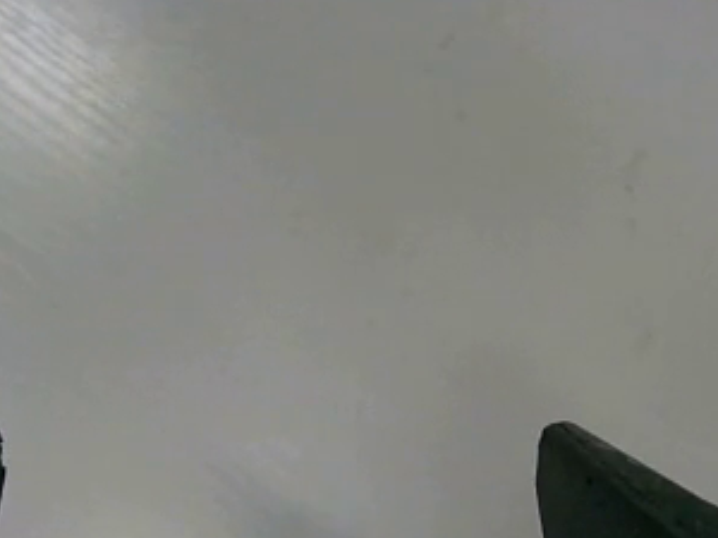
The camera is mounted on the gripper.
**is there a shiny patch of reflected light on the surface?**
yes, at the upper left

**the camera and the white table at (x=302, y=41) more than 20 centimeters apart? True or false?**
true

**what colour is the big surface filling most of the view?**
pale grey

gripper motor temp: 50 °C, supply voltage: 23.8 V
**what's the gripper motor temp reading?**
The gripper motor is at 50 °C.

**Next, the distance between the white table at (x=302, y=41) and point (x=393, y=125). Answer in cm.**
Around 3.7 centimeters, point to point.

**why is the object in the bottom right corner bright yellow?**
it isn't, it's dark, almost black

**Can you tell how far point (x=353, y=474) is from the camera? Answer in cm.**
29.4 centimeters from the camera.

